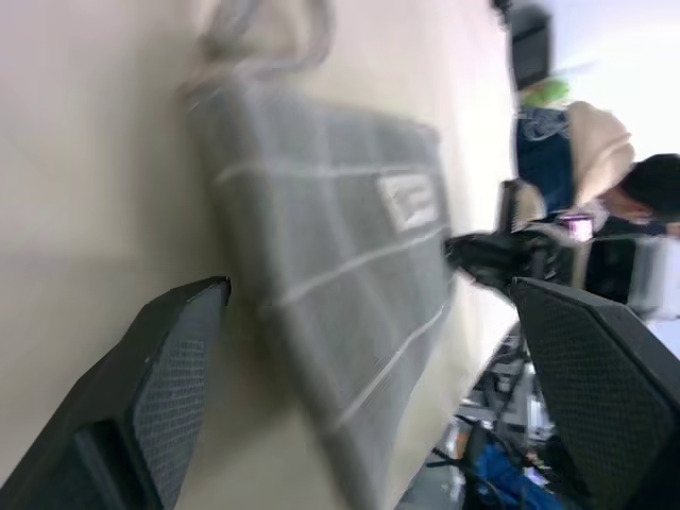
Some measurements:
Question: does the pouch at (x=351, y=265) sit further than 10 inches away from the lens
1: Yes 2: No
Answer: 2: No

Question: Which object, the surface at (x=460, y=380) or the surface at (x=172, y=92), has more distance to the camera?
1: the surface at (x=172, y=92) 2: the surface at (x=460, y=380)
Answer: 2: the surface at (x=460, y=380)

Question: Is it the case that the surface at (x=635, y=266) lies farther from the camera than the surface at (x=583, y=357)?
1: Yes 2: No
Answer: 1: Yes

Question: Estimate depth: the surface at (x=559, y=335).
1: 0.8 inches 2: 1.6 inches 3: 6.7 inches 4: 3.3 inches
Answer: 4: 3.3 inches

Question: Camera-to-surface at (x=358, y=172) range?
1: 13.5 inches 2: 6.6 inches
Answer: 2: 6.6 inches

